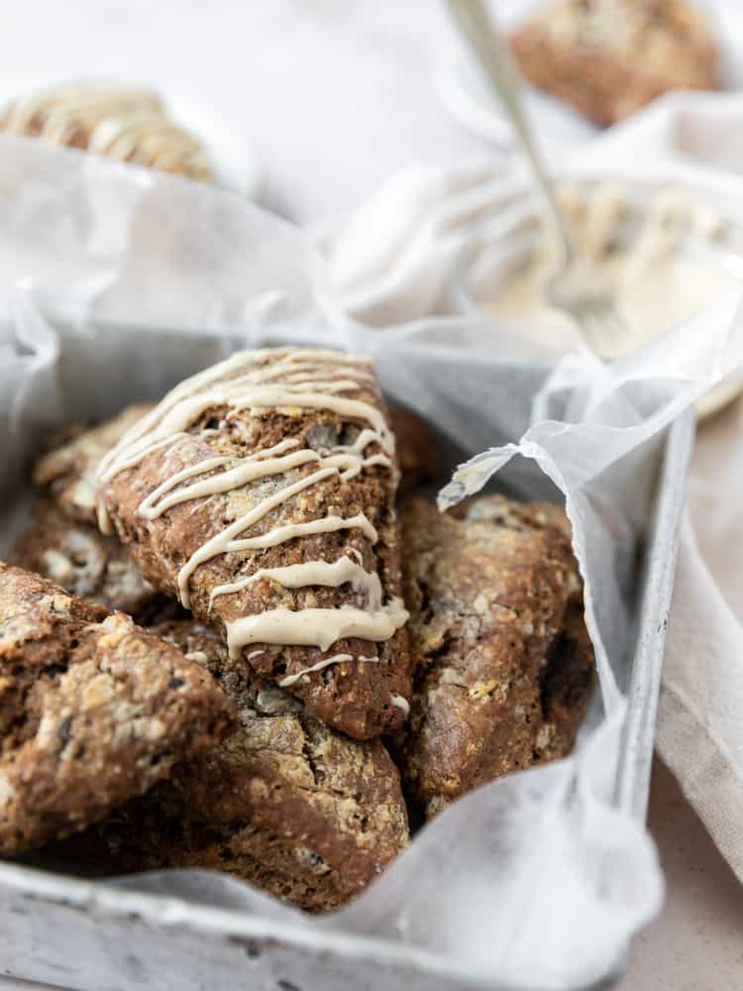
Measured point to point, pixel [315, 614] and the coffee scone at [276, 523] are 1 in apart.
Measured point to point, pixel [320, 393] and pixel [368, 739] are 3 in apart.
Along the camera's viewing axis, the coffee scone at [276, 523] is 15 in out.
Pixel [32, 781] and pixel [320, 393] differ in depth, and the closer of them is pixel [32, 781].
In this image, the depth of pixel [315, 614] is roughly 15 in.
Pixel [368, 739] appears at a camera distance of 15 in.
